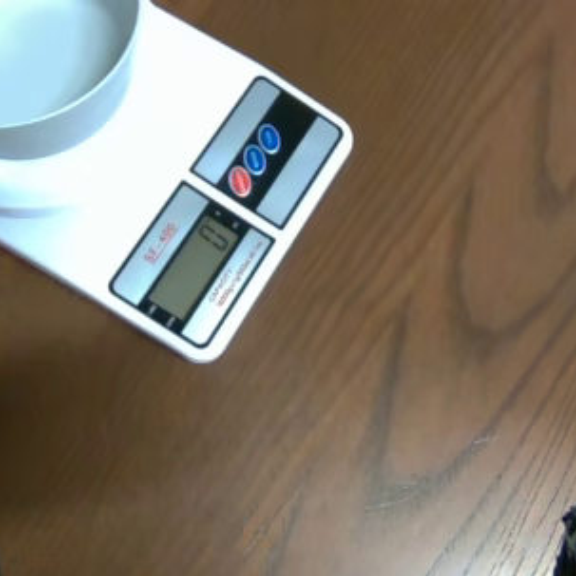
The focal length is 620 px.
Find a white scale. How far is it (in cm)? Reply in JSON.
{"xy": [156, 215], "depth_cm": 30.3}
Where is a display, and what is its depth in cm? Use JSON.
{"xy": [208, 246], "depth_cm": 30.5}
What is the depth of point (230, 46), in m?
0.355
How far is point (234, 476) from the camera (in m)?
0.297
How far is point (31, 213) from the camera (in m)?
0.292
